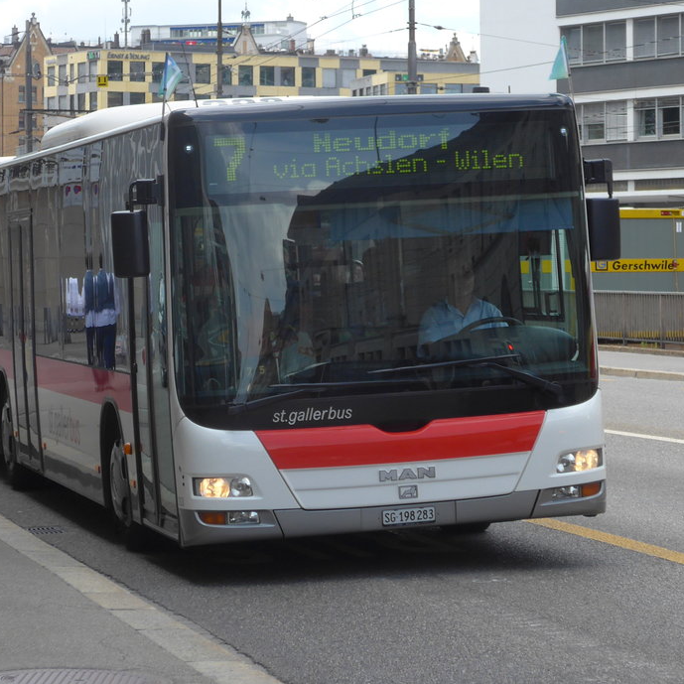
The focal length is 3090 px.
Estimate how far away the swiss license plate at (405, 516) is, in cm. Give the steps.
Opposite edges: (382, 519), (435, 514)
Actual size ≈ 30.3 cm
Size in pixels = sqrt((435 - 382)^2 + (519 - 514)^2) = 53 px
Distance = focal length * actual size / size in pixels = 3090 * 30.3 / 53 = 1766.5 cm
